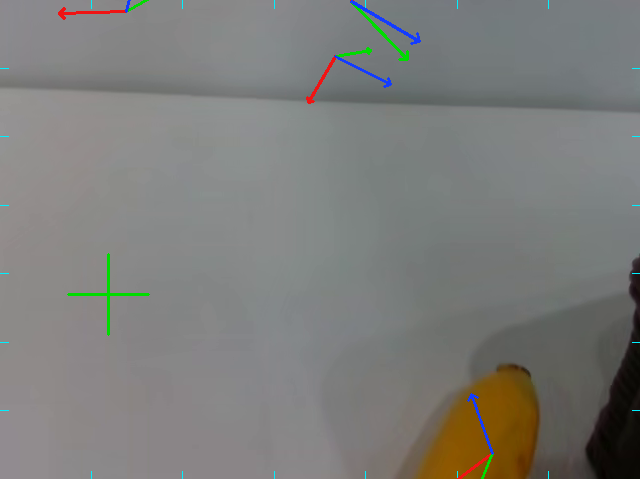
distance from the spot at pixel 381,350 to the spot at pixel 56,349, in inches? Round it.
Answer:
6
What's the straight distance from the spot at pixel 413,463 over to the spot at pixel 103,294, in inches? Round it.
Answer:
7
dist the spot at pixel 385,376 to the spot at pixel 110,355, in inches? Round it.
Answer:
5
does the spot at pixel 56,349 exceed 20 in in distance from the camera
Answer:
No
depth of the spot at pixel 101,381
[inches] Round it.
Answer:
12
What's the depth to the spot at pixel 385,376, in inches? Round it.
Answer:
13
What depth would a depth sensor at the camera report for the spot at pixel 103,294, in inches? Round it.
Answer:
13
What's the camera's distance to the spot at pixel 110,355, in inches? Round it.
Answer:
12
